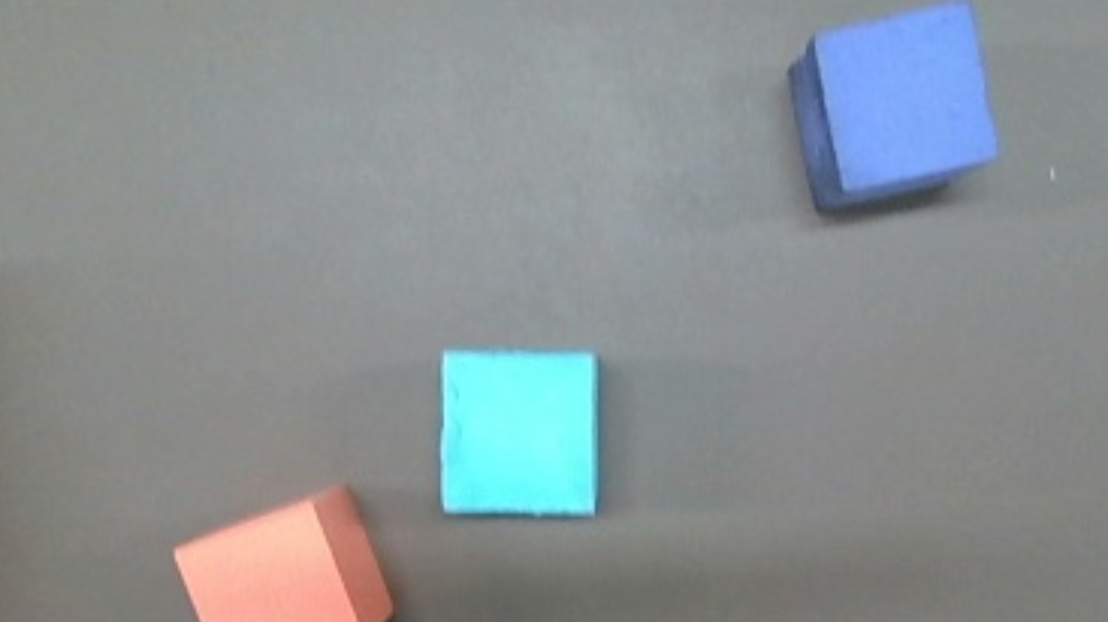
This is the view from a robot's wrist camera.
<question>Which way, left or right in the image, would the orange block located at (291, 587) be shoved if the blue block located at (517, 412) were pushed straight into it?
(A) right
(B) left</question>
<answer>B</answer>
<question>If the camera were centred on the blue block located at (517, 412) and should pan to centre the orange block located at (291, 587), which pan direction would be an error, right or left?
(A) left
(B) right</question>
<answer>B</answer>
